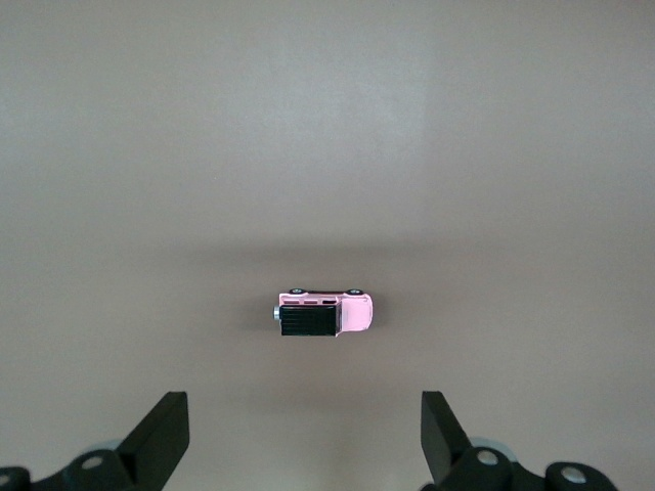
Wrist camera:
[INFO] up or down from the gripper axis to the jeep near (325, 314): down
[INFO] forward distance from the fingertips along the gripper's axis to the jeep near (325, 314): 34.0 centimetres
